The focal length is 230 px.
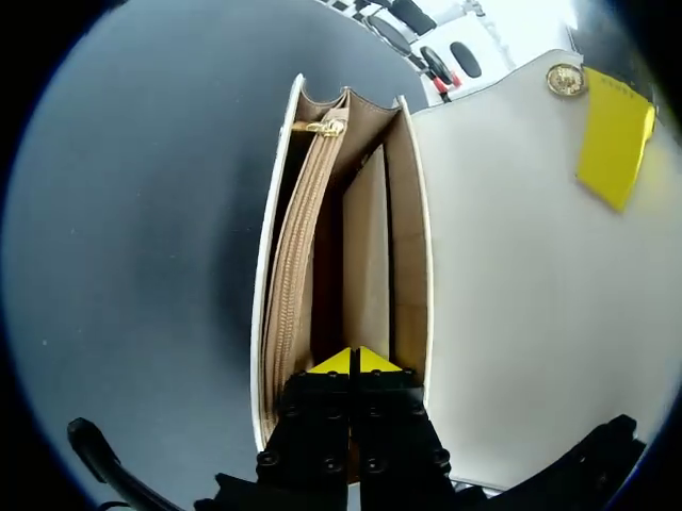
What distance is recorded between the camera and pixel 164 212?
12.0cm

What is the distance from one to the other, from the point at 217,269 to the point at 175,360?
0.080 meters

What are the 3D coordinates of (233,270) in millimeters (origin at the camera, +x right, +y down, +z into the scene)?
(-92, 5, 158)

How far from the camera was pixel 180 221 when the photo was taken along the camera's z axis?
0.424 ft

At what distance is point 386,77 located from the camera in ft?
1.035

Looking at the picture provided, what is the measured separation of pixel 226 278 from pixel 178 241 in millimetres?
48

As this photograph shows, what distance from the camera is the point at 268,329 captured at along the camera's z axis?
0.249 ft

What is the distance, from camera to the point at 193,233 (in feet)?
0.448

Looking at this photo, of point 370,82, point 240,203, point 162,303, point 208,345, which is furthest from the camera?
point 370,82

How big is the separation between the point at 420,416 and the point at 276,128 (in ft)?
0.790

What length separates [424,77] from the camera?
2186mm

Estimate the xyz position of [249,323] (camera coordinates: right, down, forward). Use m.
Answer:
(-0.083, 0.047, 0.163)

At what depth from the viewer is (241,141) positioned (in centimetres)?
16.0

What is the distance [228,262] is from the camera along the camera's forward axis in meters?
0.155

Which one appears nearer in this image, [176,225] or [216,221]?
[176,225]

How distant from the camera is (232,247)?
158 millimetres

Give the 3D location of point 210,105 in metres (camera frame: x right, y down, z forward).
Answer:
(-0.130, -0.144, 0.135)

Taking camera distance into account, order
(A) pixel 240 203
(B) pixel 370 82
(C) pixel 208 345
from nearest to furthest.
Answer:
(C) pixel 208 345
(A) pixel 240 203
(B) pixel 370 82

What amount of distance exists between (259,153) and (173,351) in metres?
0.179

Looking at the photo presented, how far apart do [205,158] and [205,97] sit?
7.0 cm

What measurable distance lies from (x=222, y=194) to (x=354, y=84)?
10.19 inches

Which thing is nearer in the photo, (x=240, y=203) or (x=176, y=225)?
(x=176, y=225)
